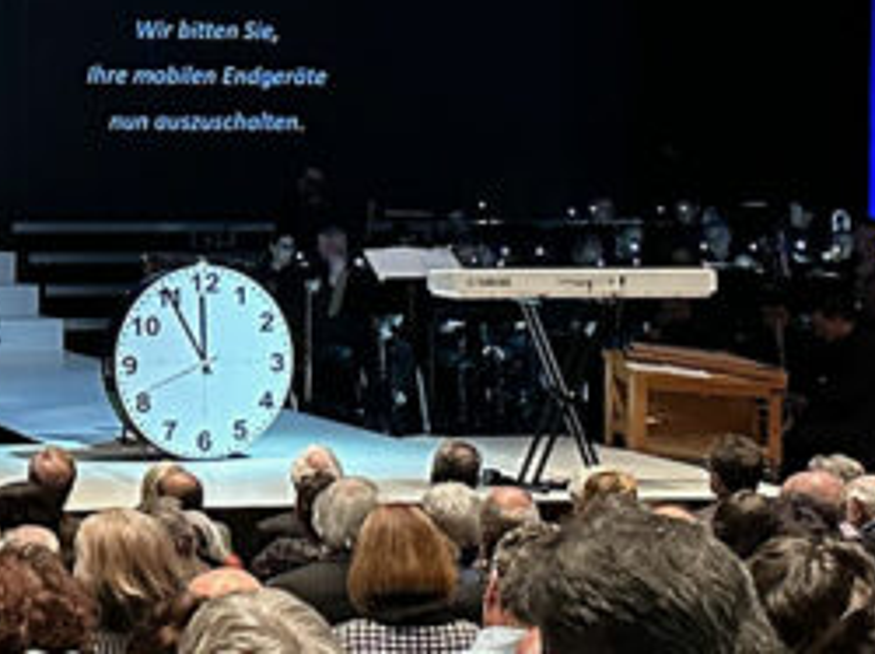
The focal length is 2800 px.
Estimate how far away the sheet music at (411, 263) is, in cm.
1107.0
